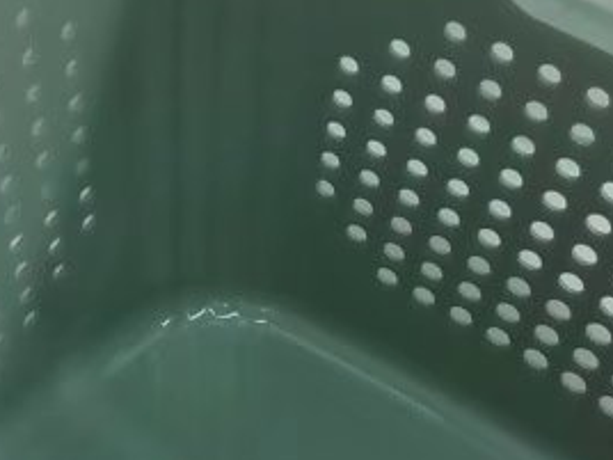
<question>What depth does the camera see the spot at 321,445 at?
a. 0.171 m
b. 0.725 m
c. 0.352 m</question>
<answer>c</answer>
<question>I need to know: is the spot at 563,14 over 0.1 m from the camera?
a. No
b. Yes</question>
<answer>b</answer>
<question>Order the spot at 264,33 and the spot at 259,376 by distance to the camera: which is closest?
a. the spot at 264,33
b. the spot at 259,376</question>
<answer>a</answer>
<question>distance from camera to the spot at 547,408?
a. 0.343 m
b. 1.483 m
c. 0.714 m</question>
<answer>a</answer>
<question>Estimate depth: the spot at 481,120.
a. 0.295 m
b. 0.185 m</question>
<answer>a</answer>
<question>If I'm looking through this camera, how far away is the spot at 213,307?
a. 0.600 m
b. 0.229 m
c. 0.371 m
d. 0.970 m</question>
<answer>c</answer>
